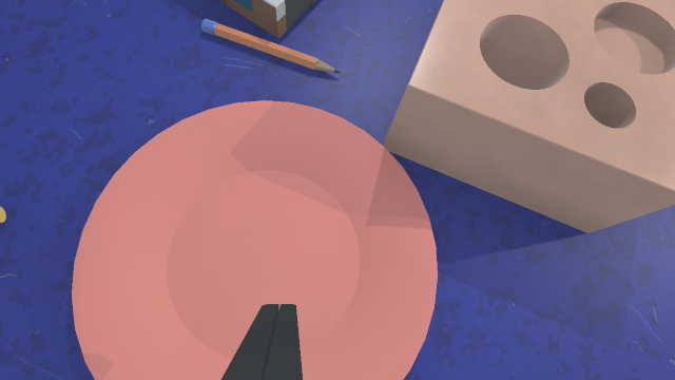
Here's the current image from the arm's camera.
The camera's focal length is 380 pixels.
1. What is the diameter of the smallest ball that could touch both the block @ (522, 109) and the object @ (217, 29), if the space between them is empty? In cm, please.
Around 4.5 centimeters
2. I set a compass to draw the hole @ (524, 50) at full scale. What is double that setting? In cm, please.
Around 4.7 centimeters
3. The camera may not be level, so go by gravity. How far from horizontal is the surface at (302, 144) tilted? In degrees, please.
Around 17°
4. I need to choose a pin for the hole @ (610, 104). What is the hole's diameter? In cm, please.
Around 2.6 centimeters
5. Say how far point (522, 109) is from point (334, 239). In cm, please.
Around 11.7 centimeters
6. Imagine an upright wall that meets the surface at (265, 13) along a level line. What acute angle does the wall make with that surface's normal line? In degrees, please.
Around 90°
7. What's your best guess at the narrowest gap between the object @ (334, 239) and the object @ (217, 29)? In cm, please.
Around 3.9 centimeters
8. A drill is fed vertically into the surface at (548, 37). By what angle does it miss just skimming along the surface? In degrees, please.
Around 0°
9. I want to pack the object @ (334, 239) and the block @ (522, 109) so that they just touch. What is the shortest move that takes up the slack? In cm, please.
Around 0.7 centimeters
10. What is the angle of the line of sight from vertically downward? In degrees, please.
Around 20°
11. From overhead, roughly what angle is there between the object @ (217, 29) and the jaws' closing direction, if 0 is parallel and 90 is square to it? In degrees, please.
Around 20°
